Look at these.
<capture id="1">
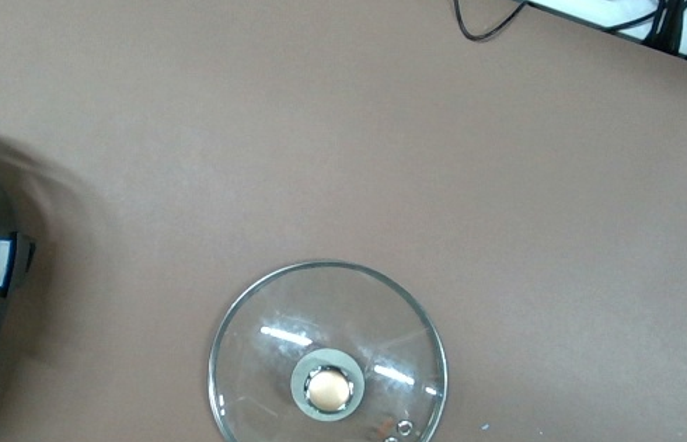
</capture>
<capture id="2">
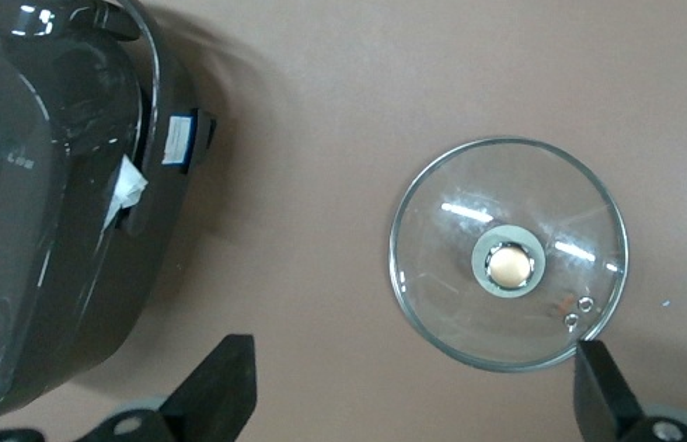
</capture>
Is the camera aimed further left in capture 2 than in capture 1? Yes
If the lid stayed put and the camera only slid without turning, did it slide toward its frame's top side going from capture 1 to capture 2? No
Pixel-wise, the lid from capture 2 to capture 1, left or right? Left
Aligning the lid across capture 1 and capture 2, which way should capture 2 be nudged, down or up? Down
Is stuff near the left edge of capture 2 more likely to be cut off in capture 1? Yes
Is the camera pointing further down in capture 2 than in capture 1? Yes
